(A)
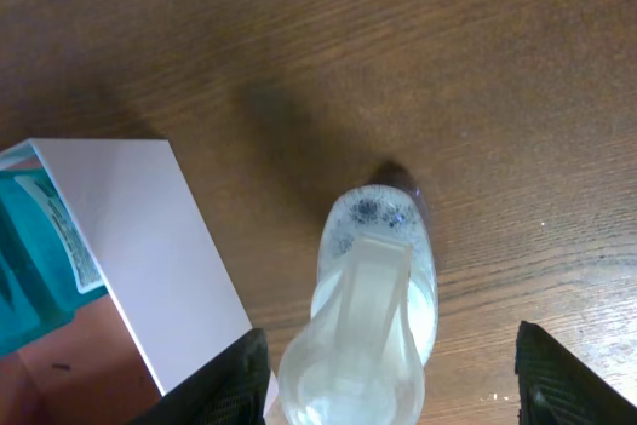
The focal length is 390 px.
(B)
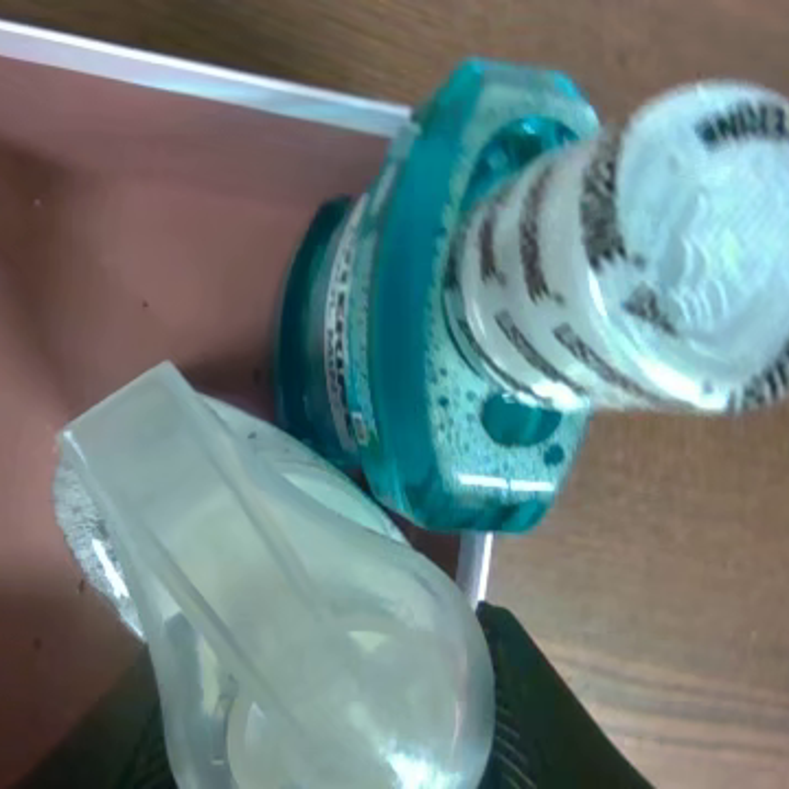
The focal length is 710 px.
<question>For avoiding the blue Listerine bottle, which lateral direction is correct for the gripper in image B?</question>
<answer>left</answer>
